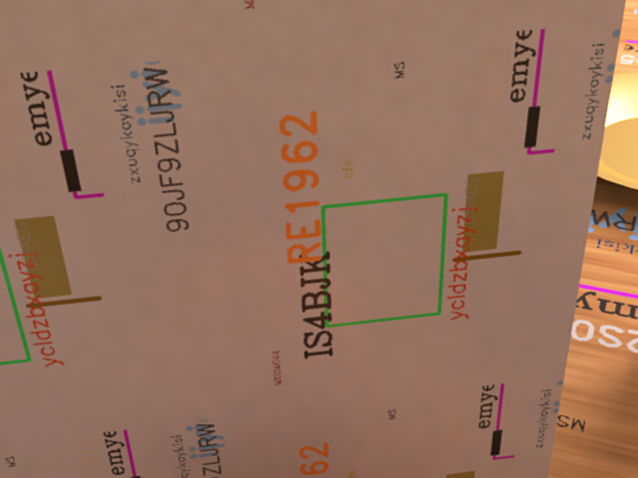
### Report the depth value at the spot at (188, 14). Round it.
0.22 m, roughly.

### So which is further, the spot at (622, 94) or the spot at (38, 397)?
The farther one is the spot at (622, 94).

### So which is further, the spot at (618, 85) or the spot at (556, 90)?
Farther: the spot at (618, 85)

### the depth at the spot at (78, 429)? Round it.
I'd estimate 0.29 m.

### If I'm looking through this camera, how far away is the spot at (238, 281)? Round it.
Roughly 0.27 m from the viewpoint.

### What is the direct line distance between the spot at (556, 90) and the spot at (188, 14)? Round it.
I get 0.10 m.

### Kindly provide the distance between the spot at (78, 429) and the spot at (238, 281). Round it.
Just about 0.07 m.

